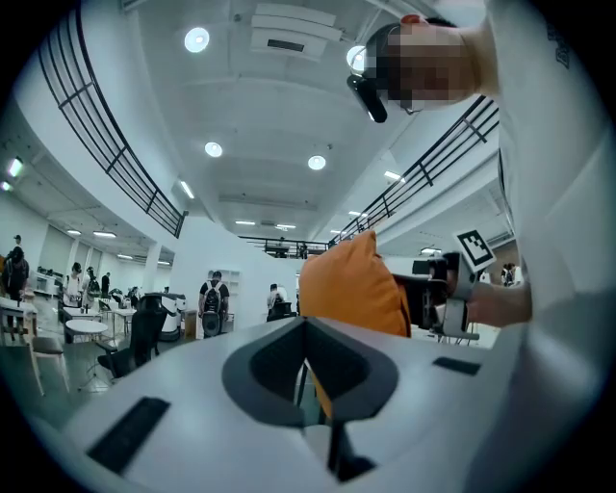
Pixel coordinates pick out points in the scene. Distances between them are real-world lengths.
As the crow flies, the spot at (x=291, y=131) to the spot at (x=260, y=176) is 2.405 meters.
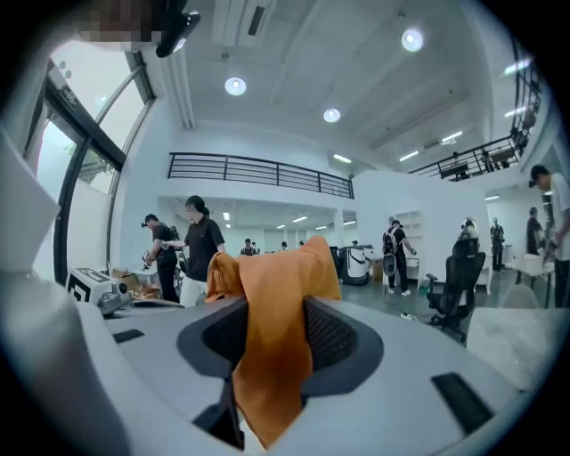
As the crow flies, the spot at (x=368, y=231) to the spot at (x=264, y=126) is 4.899 meters.
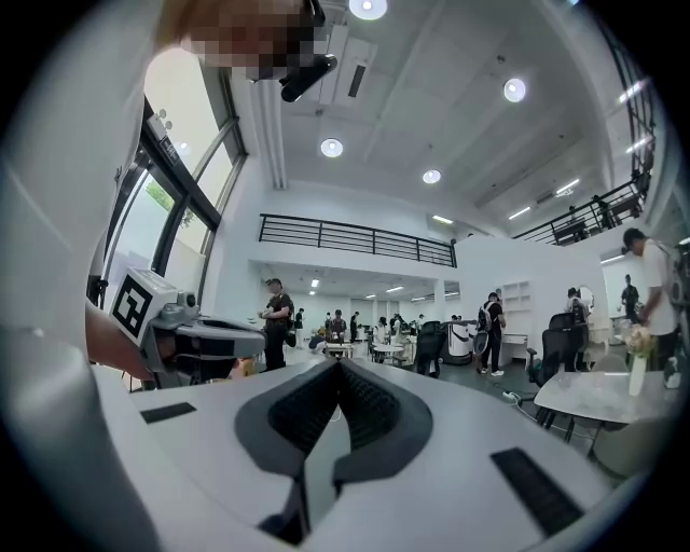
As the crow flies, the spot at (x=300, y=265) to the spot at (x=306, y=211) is 1.576 meters.
